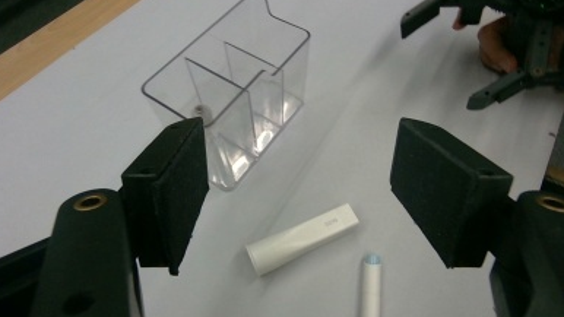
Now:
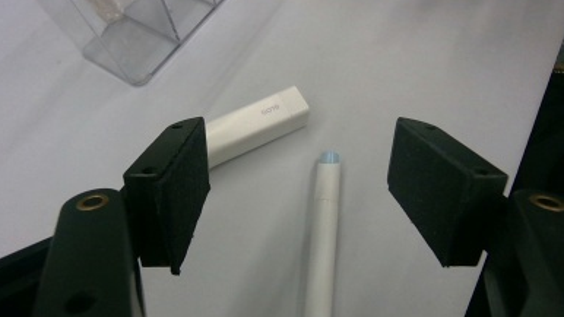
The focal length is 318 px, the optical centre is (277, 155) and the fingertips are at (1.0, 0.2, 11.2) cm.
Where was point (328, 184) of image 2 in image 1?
[372, 281]
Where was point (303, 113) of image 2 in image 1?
[354, 225]
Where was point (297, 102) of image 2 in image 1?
[350, 217]
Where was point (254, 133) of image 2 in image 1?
[319, 240]
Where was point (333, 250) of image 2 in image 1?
out of view
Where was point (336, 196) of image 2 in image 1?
[378, 290]
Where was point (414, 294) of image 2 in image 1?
out of view
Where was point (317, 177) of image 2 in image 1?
[364, 274]
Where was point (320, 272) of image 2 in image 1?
out of view
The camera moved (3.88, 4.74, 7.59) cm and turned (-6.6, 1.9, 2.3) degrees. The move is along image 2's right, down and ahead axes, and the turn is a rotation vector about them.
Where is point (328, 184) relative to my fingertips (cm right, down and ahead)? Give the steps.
In image 1: (372, 281)
Lens distortion: small
Without the rotation = (372, 281) rotated by (6.6, -1.9, -2.3) degrees = (361, 236)
Parallax in y = 236 - 184 = 52 px
Pixels from centre = 236 - 155 = 81 px
Depth = (focal length * move down - pixels from centre * move ahead) / parallax = (318 * 4.74 - 81 * 7.59) / 52 = (1507.32 - 614.79) / 52 = 892.53 / 52 = 17.2 cm
Right of the camera = (x - centre x) * depth / focal length = (328 - 277) * 17.2 / 318 = 2.8 cm
Down from the camera = (y - centre y) * depth / focal length = (184 - 155) * 17.2 / 318 = 1.6 cm
Offset = (right, down, depth) - fingertips = (2.8, 1.6, 17.2) - (1.0, 0.2, 11.2) = (1.8, 1.4, 6.0) cm
Between the fingers? no
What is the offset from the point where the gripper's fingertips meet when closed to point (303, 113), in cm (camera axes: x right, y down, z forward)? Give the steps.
In image 1: (354, 225)
Lens distortion: small
Without the rotation = (354, 225) rotated by (6.6, -1.9, -2.3) degrees = (344, 184)
Parallax in y = 184 - 113 = 71 px
Pixels from centre = 184 - 155 = 29 px
Depth = (focal length * move down - pixels from centre * move ahead) / parallax = (318 * 4.74 - 29 * 7.59) / 71 = (1507.32 - 220.11) / 71 = 1287.21 / 71 = 18.1 cm
Right of the camera = (x - centre x) * depth / focal length = (303 - 277) * 18.1 / 318 = 1.5 cm
Down from the camera = (y - centre y) * depth / focal length = (113 - 155) * 18.1 / 318 = -2.4 cm
Offset = (right, down, depth) - fingertips = (1.5, -2.4, 18.1) - (1.0, 0.2, 11.2) = (0.5, -2.6, 6.9) cm
Between the fingers? no
